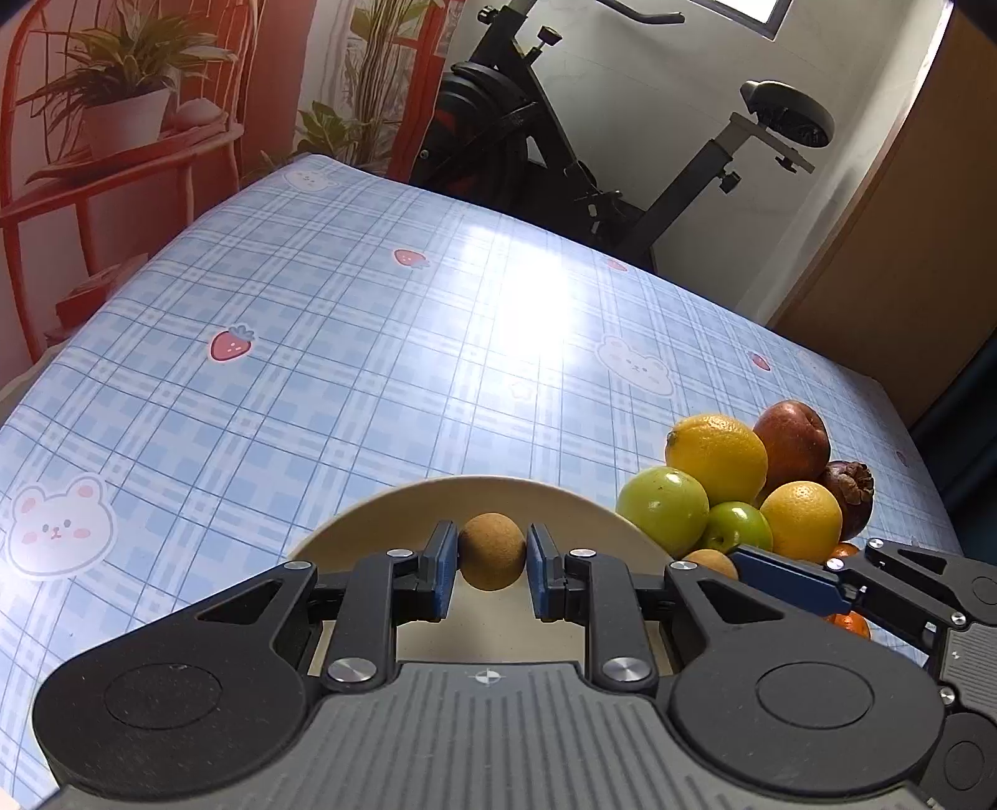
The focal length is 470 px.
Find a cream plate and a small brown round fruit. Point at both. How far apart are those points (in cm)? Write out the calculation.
Cream plate: pixel (387, 505), depth ≈ 17.5 cm
Small brown round fruit: pixel (493, 552), depth ≈ 13.6 cm
Difference in the image plane ≈ 4.1 cm
Depth difference = 17.5 − 13.6 = 3.9 cm
Distance = √(difference in the image plane² + depth difference²) = √(4.1² + 3.9²) = 5.7 cm
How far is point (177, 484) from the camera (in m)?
0.174
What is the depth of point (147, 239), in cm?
55.5
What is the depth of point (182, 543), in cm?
16.0
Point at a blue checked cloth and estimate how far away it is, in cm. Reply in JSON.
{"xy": [312, 349], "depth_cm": 24.9}
